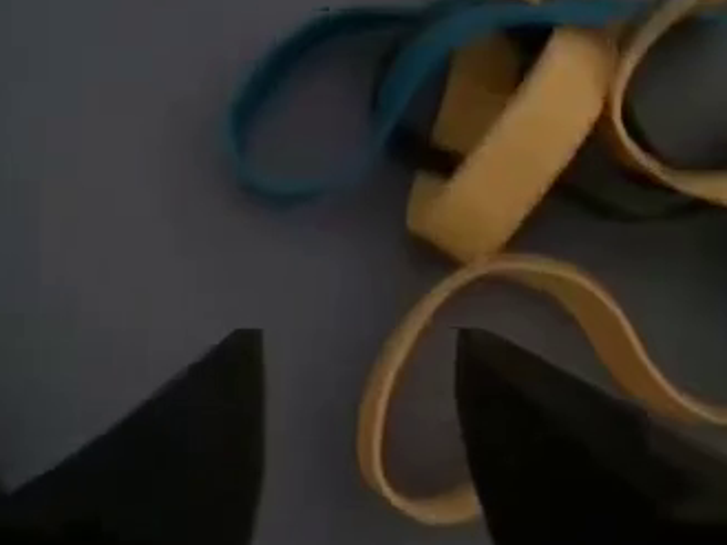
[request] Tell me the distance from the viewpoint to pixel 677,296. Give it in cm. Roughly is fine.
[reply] 17 centimetres
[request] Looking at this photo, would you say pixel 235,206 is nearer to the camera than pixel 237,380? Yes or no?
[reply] No
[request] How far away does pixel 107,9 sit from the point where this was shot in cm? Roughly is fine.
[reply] 17 centimetres
